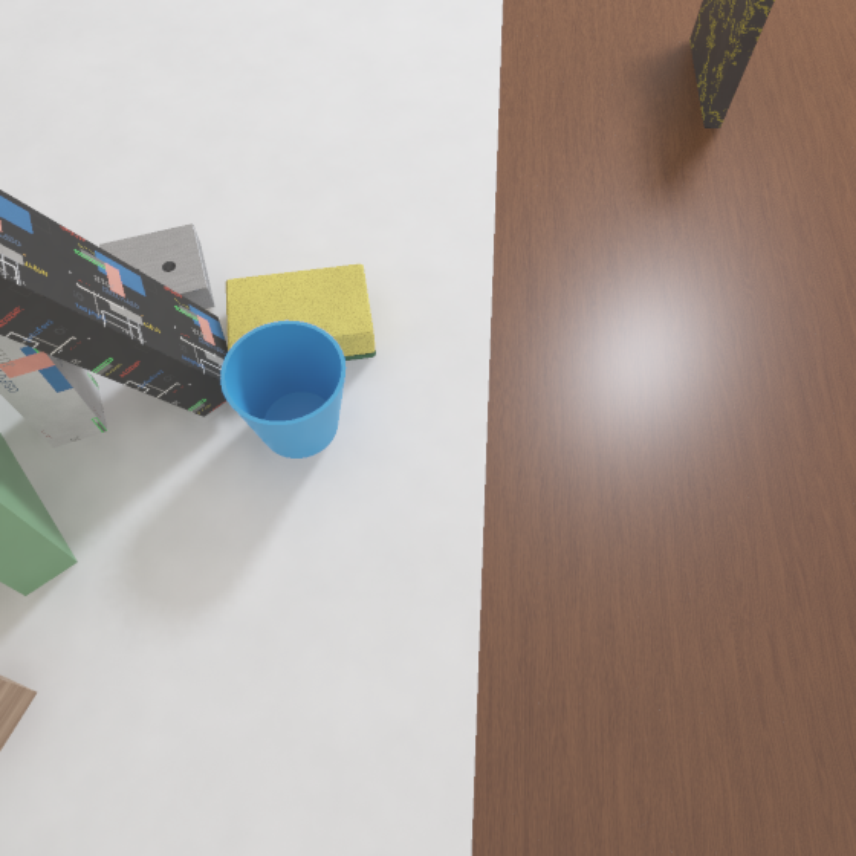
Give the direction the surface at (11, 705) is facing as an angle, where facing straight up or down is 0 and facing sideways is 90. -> Around 90 deg
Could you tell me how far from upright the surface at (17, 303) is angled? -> Around 0 deg
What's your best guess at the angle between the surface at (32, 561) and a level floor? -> Around 90 deg
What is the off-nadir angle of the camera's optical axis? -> Around 29 deg
